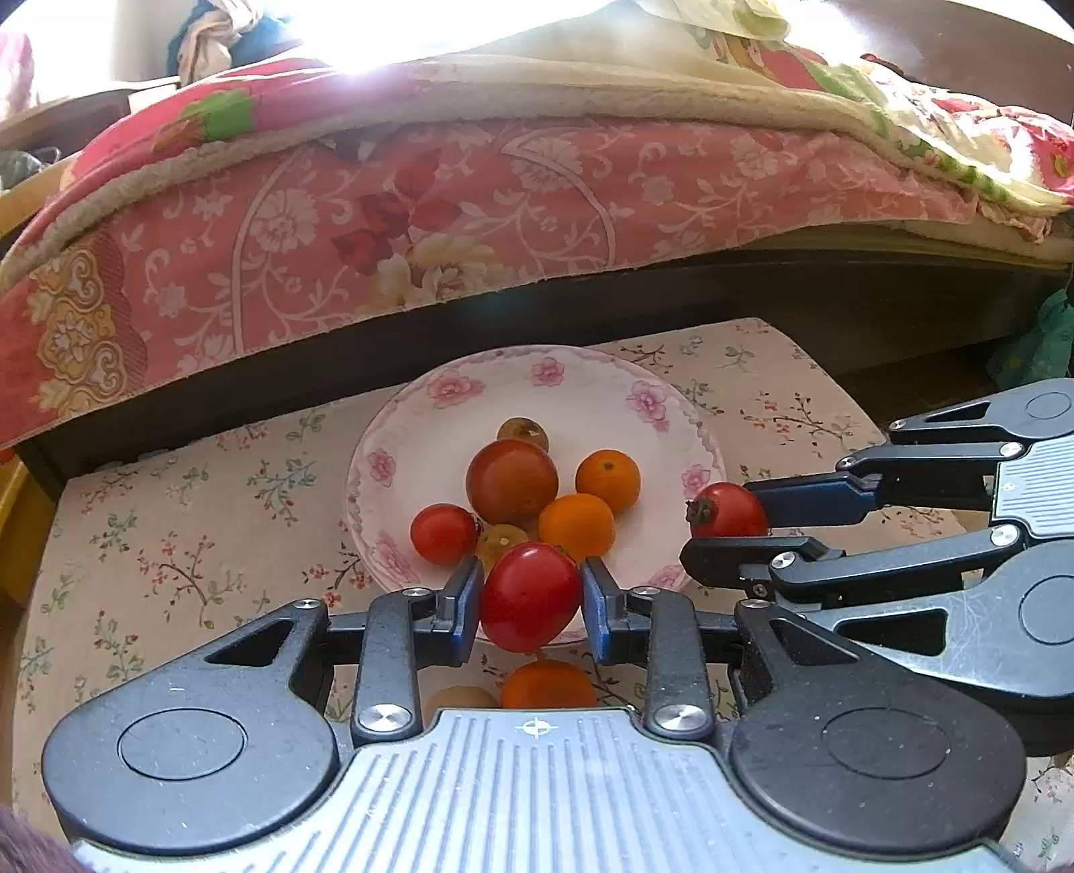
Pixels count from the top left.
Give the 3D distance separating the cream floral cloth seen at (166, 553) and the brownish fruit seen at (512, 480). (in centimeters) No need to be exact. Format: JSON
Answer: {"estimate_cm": 21}
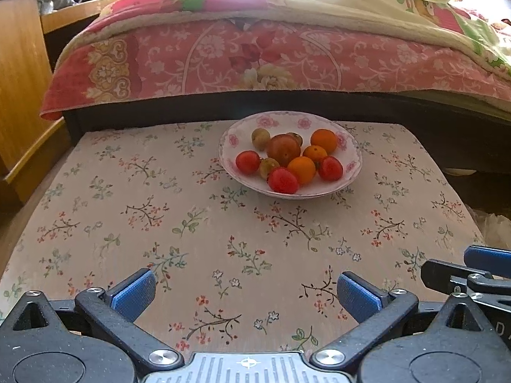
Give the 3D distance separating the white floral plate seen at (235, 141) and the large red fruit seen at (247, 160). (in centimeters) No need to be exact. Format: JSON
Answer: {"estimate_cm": 6}
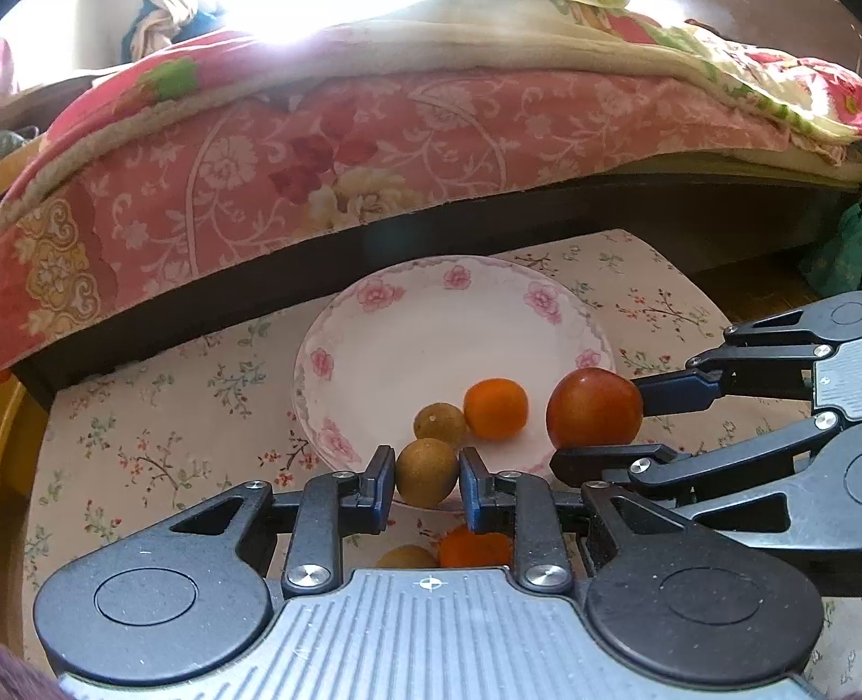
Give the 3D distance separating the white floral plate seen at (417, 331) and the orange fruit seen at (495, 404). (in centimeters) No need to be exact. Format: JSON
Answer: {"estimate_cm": 9}
